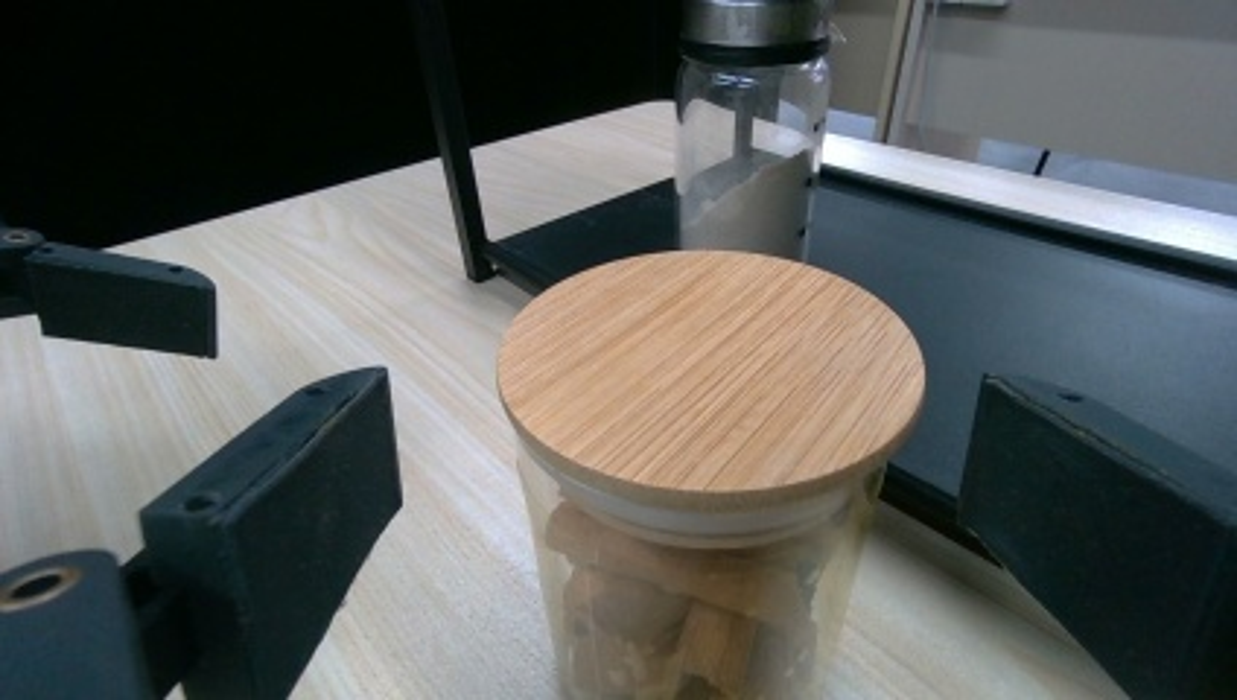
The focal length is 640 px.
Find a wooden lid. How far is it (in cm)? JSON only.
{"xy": [710, 371], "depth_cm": 9.7}
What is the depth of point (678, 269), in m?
0.125
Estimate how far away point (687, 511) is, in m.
0.081
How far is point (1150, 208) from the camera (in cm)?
36.0
